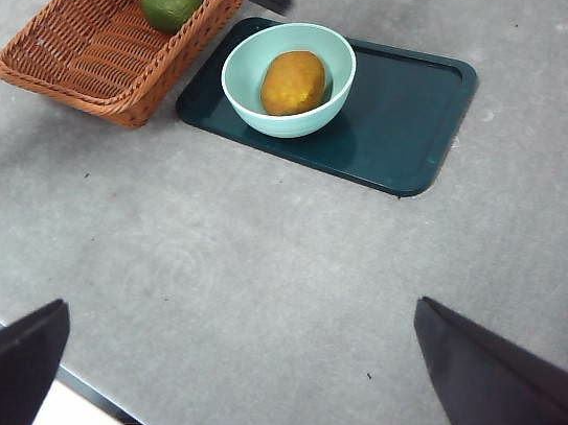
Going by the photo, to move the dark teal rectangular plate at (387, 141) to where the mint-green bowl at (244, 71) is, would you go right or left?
left
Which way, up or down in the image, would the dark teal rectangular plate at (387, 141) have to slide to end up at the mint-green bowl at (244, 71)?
up
